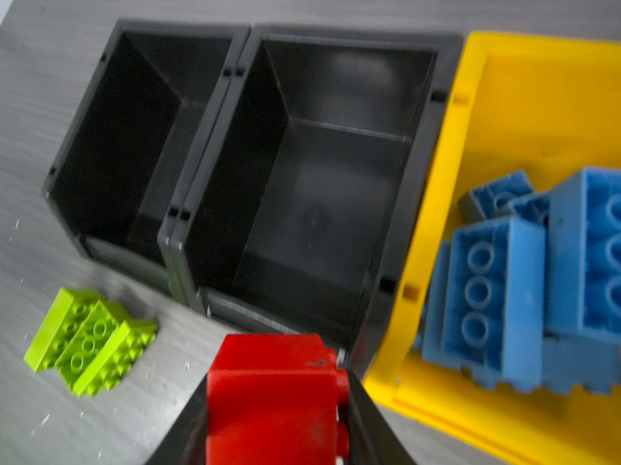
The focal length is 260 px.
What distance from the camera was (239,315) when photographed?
159 millimetres

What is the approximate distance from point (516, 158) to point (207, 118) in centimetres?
20.6

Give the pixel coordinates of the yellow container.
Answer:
(448, 226)

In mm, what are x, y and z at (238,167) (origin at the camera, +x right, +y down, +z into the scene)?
(-49, -40, 170)

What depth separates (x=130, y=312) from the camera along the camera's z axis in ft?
0.732

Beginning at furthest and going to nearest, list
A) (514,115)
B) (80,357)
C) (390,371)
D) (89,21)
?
(89,21), (80,357), (514,115), (390,371)

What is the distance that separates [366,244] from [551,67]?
0.124 metres

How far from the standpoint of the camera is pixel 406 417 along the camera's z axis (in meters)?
0.173

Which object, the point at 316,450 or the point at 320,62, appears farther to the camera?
the point at 320,62

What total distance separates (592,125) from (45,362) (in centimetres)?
40.4

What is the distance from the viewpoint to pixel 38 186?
0.941 feet

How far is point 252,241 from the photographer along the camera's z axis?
21.2 centimetres

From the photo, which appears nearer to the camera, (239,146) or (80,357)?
(239,146)

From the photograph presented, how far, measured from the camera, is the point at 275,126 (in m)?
0.209

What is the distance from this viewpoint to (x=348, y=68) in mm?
166

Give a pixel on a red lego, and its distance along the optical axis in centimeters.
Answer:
(273, 398), 7.4 centimeters

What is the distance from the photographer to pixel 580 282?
11.1 cm

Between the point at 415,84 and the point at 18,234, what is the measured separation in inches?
17.03

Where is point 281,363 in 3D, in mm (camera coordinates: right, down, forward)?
(-9, 37, 78)
